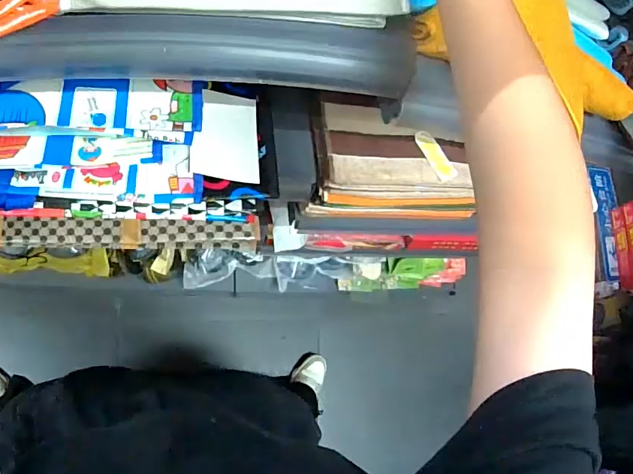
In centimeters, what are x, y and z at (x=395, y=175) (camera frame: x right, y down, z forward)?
(11.8, -8.7, 66.3)

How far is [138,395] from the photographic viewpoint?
419 mm

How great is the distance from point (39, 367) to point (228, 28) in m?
1.193

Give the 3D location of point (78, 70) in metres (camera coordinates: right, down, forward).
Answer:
(-0.219, -0.164, 0.379)

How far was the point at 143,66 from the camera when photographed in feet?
1.317

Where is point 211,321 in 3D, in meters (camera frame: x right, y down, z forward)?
(-0.278, 0.229, 1.211)

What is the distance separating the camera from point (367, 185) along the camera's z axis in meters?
0.648

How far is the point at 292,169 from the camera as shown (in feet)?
2.754

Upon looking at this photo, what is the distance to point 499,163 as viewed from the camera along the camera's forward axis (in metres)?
0.261

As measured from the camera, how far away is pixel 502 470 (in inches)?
8.30

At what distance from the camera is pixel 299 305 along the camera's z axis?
4.204ft

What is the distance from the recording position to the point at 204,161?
0.498 metres

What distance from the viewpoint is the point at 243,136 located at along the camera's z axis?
0.535 meters
